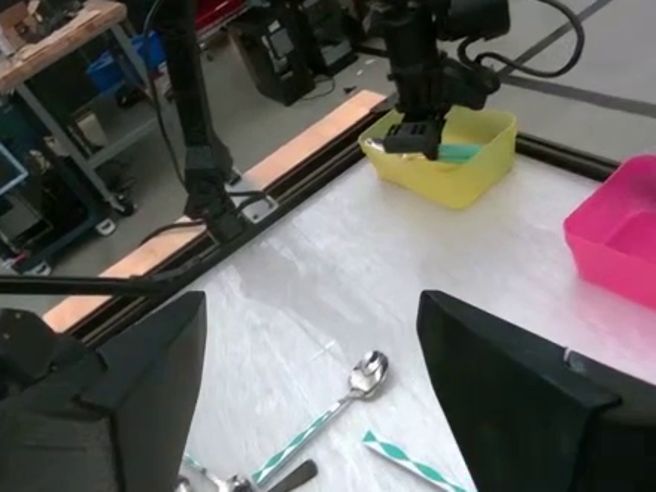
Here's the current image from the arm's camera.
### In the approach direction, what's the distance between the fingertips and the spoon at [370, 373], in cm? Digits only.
30.3

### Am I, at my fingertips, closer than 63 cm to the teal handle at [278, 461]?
yes

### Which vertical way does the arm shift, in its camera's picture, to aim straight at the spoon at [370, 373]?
down

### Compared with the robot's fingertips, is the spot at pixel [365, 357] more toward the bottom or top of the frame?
bottom

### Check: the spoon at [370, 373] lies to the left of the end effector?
no

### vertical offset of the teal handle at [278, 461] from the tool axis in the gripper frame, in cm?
down 32.0

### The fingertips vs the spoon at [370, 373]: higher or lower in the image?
higher

